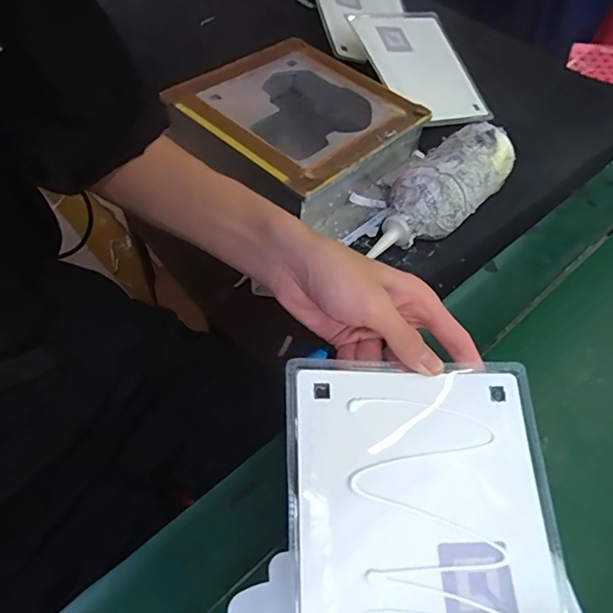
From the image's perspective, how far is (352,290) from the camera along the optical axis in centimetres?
29.6

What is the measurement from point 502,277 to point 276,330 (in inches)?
20.69

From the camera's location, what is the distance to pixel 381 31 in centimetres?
59.4

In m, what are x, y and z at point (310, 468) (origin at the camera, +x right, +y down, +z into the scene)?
(0.002, 0.092, 0.276)

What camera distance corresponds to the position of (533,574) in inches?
10.61

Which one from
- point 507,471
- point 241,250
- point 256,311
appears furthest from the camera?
point 256,311

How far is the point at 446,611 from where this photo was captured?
0.838 feet

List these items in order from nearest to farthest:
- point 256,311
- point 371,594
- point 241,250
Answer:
point 371,594, point 241,250, point 256,311

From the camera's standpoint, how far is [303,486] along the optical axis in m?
0.27

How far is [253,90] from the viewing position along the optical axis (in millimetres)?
518

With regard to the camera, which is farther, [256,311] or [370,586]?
[256,311]

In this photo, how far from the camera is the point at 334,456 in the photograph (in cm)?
28.0

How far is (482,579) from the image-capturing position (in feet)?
0.87

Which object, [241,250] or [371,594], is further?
[241,250]

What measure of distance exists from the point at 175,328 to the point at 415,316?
13.61 inches

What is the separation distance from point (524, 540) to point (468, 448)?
5.7 centimetres

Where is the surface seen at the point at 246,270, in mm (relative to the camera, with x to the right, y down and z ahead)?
(-42, -26, 344)

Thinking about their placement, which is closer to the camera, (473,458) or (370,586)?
(370,586)

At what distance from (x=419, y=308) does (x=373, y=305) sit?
3.9 cm

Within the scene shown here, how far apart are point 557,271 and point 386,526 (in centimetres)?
30.0

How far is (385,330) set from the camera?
300 mm

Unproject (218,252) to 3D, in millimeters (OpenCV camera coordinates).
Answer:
(-64, -39, 355)

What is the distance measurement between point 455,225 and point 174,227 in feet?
0.84
